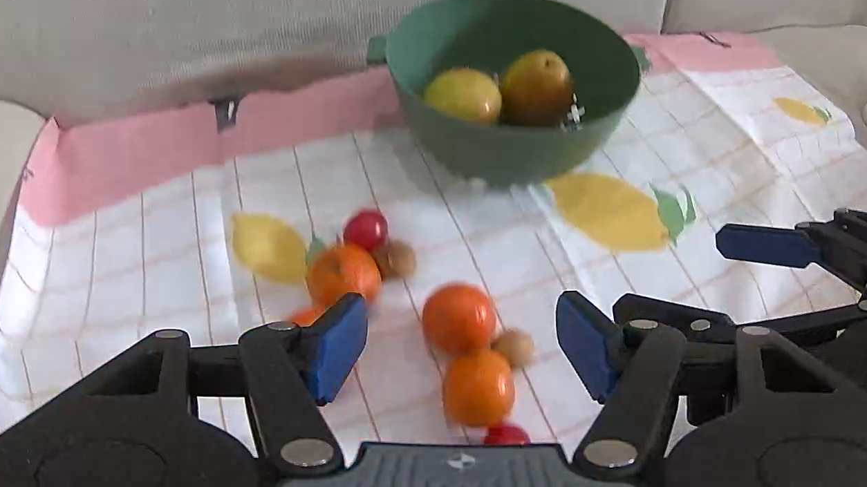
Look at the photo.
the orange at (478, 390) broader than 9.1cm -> No.
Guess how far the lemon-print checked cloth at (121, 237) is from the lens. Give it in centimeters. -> 32.9cm.
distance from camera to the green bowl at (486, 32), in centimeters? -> 45.7cm.
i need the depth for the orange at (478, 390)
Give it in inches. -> 10.1in.
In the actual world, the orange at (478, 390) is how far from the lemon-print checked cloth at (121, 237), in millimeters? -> 284mm.
